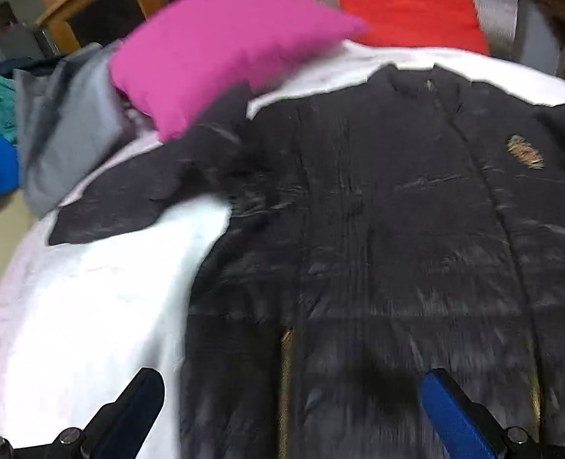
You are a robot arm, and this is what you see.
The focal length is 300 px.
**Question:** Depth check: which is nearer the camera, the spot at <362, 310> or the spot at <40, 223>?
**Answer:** The spot at <362, 310>.

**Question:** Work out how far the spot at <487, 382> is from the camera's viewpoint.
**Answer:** 13.2 centimeters.

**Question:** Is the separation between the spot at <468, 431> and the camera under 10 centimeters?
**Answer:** Yep.

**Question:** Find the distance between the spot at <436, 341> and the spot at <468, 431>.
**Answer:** 10.8 centimeters.

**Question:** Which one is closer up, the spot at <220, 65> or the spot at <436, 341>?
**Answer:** The spot at <436, 341>.

